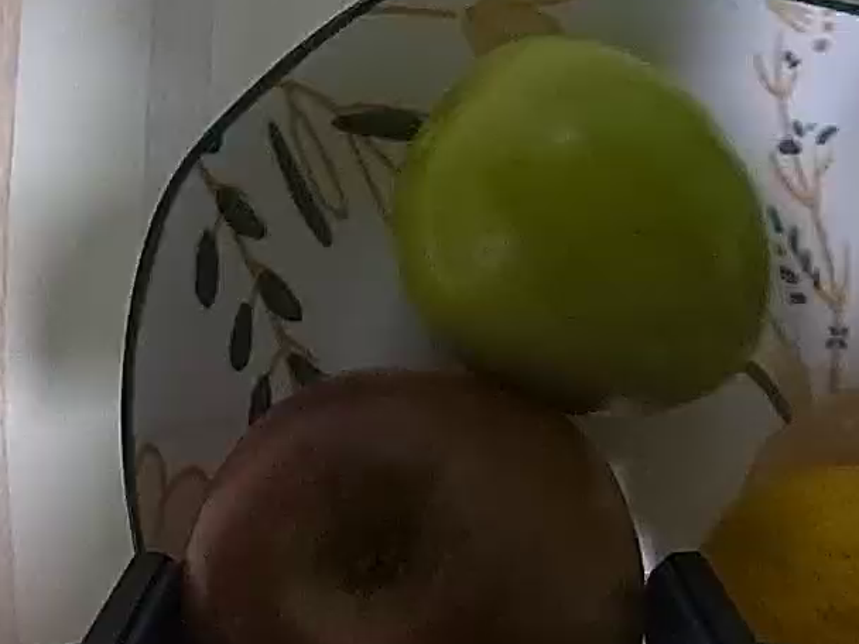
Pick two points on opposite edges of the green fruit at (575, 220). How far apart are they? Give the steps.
True size ≈ 5.5 cm
Opposite edges: (410, 150), (764, 301)
Size in pixels = √((764 − 410)² + (301 − 150)²) = 385 px
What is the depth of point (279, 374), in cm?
14.8
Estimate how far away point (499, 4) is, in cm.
13.9
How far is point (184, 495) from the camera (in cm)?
13.6
